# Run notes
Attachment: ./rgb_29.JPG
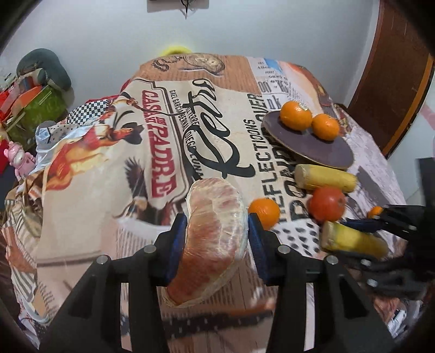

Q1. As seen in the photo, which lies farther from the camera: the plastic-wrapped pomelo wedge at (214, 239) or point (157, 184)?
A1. Point (157, 184).

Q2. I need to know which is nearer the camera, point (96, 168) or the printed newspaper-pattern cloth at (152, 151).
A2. Point (96, 168).

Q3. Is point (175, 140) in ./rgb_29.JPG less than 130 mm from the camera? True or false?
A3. False.

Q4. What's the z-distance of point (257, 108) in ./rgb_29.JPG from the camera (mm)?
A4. 345 mm.

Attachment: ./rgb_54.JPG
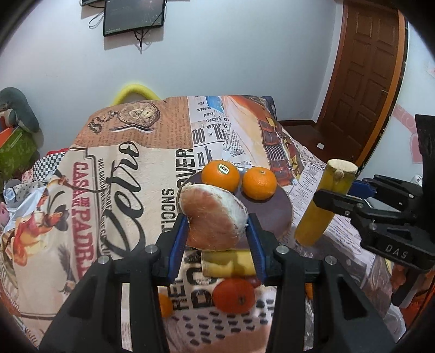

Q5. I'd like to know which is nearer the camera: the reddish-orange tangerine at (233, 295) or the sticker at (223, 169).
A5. The reddish-orange tangerine.

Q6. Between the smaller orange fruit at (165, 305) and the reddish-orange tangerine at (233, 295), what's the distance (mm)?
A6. 79 mm.

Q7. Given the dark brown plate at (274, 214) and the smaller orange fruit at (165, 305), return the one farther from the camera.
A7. The dark brown plate.

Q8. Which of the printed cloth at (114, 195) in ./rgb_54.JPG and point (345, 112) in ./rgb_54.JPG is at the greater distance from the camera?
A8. Point (345, 112) in ./rgb_54.JPG.

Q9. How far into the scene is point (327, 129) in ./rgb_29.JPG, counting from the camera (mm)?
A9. 271 mm.

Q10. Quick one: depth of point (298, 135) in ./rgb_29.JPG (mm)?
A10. 294 mm.

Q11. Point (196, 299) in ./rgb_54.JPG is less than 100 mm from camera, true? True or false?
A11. False.

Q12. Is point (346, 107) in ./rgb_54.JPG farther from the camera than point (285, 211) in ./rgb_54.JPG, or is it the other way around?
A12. Point (346, 107) in ./rgb_54.JPG.

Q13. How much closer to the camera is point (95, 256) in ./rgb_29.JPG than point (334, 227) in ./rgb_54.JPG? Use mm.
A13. 116 mm.

